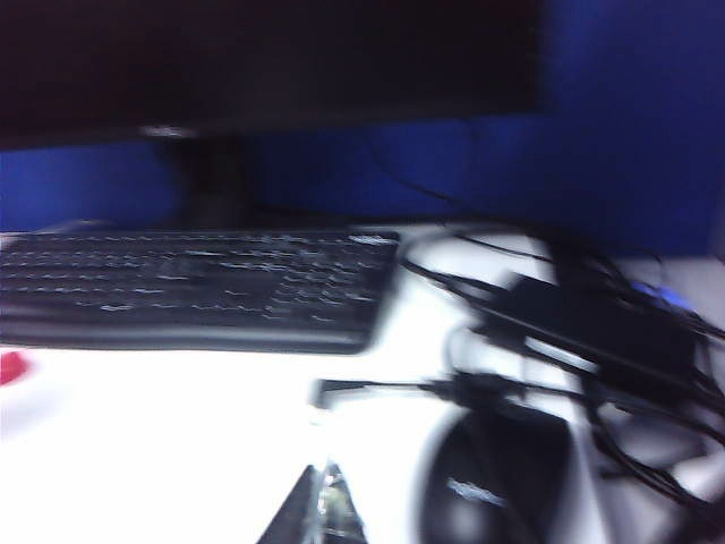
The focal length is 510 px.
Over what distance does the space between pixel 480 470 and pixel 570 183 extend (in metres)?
0.384

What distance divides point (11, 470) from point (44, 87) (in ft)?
1.047

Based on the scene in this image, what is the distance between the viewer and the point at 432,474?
219mm

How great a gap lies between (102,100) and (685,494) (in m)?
0.496

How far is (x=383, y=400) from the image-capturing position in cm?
30.7

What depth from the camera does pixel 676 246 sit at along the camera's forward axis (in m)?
0.524

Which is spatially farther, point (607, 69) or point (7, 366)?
point (607, 69)

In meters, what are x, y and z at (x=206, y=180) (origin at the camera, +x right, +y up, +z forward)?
(-0.156, 0.086, 0.495)

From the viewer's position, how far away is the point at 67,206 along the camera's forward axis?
65.8cm

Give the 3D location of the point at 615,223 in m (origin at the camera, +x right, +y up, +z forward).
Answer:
(0.251, 0.047, 0.526)

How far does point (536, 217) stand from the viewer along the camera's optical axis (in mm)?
540

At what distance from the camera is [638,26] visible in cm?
43.7

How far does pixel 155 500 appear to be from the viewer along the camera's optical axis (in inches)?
10.21

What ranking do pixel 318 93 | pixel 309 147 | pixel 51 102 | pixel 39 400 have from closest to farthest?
pixel 39 400 → pixel 318 93 → pixel 51 102 → pixel 309 147

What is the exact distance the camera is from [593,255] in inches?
18.73

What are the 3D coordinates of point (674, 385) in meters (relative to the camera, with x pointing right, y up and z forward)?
(0.166, -0.063, 0.281)

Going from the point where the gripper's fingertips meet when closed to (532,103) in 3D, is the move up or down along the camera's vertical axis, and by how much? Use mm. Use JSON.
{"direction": "up", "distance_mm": 156}

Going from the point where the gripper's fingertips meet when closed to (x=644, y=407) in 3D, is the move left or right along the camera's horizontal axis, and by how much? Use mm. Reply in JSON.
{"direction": "right", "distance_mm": 155}

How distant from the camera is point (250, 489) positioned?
0.852ft

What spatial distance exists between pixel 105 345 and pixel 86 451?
0.380 feet

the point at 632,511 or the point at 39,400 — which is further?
the point at 39,400

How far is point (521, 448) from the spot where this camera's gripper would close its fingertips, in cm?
15.2

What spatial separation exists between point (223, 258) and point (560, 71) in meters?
0.345

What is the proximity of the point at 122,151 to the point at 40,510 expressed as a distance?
0.446 m

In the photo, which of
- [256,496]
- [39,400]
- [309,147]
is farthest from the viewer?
[309,147]

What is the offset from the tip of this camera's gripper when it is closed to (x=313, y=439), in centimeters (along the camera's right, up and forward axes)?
(-2.2, -5.6, 19.0)

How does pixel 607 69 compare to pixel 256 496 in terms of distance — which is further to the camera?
pixel 607 69
